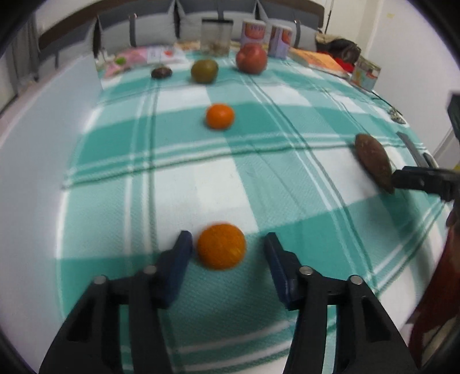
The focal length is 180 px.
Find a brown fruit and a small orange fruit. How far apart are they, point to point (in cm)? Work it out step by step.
Brown fruit: at (371, 153), depth ≈ 16.5 cm
Small orange fruit: at (221, 246), depth ≈ 10.1 cm
Difference across the image ≈ 20.1 cm
Depth difference = 16.5 - 10.1 = 6.4 cm
Straight-line distance = sqrt(difference across the image^2 + depth difference^2) = sqrt(20.1^2 + 6.4^2) = 21.1 cm
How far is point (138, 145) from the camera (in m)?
0.173
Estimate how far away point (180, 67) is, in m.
0.317
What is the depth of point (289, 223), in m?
0.134
